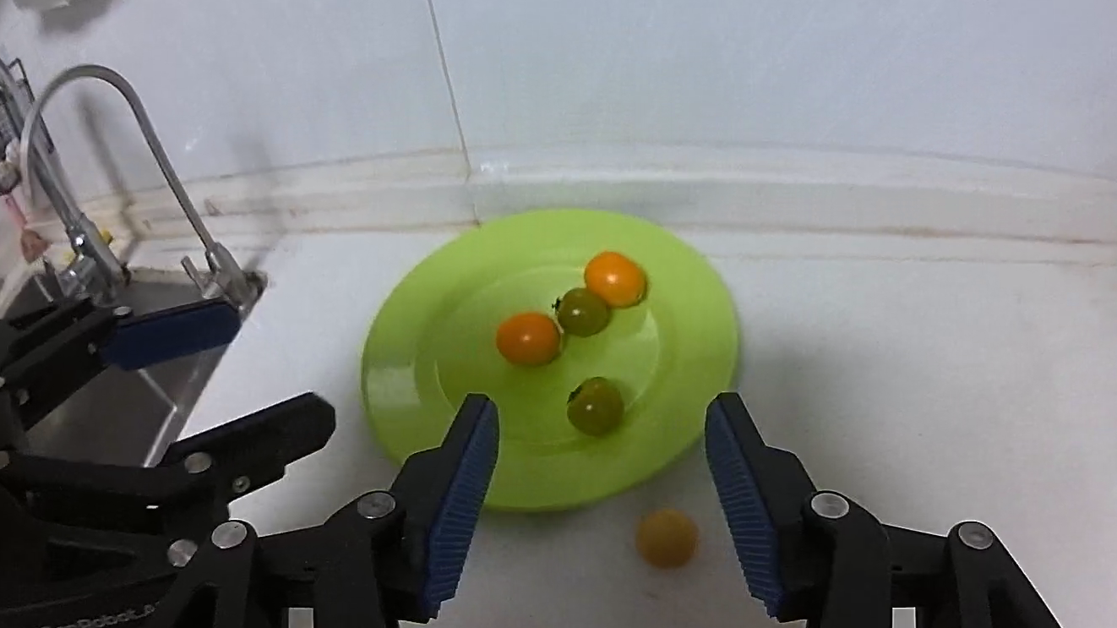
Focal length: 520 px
Input: If a lid made to fit the green plate at pixel <667, 349> were put over the green tomato at pixel <596, 402>, would it be too small?
Output: no
Input: Is the green plate at pixel <667, 349> less likely than the green tomato at pixel <596, 402> to fit entirely within the robot hand?
Output: yes
